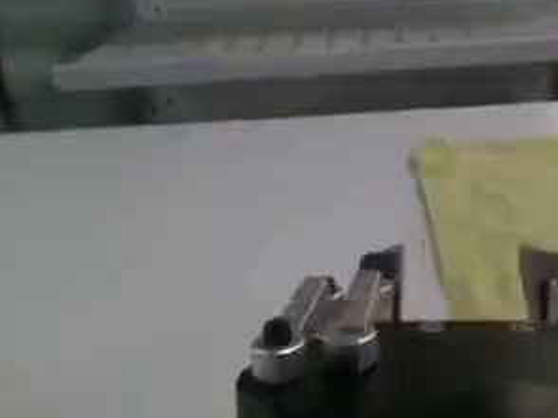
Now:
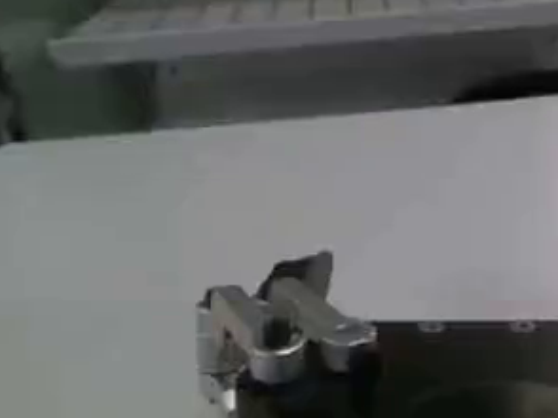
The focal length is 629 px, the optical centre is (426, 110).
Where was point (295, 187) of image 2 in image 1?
[233, 175]
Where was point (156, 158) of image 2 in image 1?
[122, 153]
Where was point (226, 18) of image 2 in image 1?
[217, 52]
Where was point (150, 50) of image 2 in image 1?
[145, 80]
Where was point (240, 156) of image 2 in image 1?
[192, 153]
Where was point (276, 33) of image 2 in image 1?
[260, 66]
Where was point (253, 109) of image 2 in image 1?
hidden
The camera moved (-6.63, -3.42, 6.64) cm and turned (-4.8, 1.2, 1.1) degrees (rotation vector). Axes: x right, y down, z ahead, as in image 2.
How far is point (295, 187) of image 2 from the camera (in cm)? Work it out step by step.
Same point in image 1: (233, 175)
Lens distortion: small
Corrected for the turn = (233, 175) rotated by (4.8, -1.2, -1.1) degrees = (220, 126)
Parallax in x = 220 - 295 = -75 px
Pixels from centre = 220 - 426 = -206 px
Depth = (focal length * move right - pixels from centre * move ahead) / parallax = (629 * (-6.63) - (-206) * 6.64) / (-75) = (-4170.27 - (-1367.84)) / (-75) = -2802.43 / (-75) = 37.4 cm
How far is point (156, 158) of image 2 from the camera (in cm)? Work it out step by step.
Same point in image 1: (122, 153)
Lens distortion: small
Corrected for the turn = (122, 153) rotated by (4.8, -1.2, -1.1) degrees = (107, 106)
Parallax in y = 106 - 158 = -52 px
Pixels from centre = 106 - 110 = -4 px
Depth = (focal length * move down - pixels from centre * move ahead) / parallax = (629 * (-3.42) - (-4) * 6.64) / (-52) = (-2151.18 - (-26.56)) / (-52) = -2124.62 / (-52) = 40.9 cm
